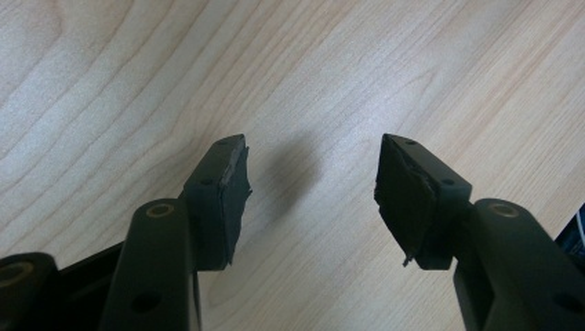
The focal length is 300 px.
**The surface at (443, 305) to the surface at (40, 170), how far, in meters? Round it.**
0.20 meters.

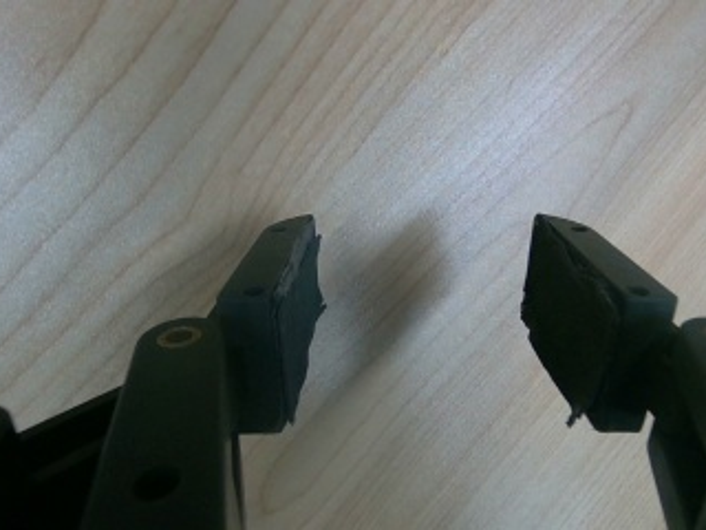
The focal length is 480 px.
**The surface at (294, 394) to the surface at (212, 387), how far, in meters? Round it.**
0.02 meters.

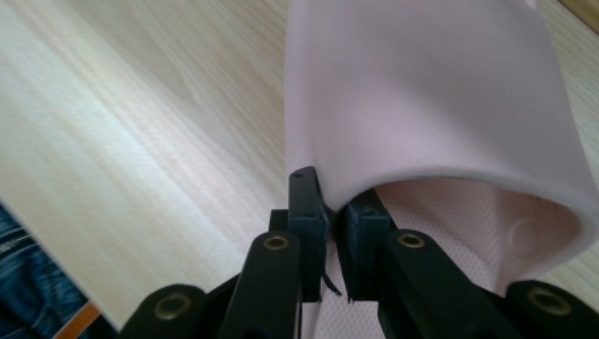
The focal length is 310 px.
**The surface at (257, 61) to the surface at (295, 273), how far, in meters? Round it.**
0.14 meters.

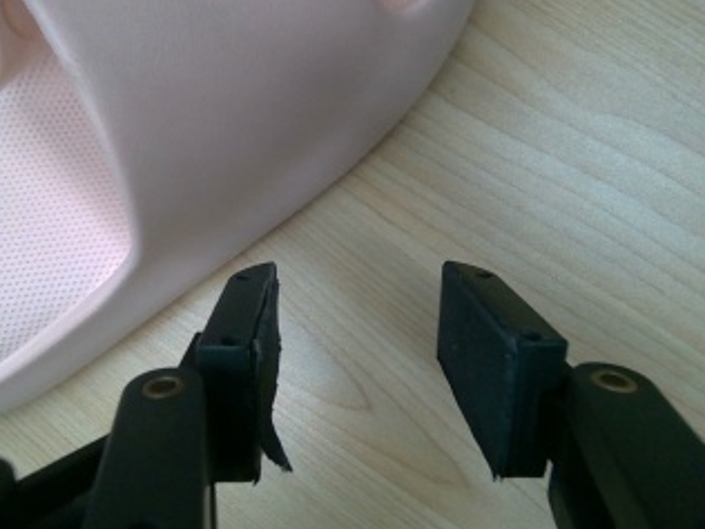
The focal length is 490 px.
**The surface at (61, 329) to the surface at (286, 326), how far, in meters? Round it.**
0.07 meters.

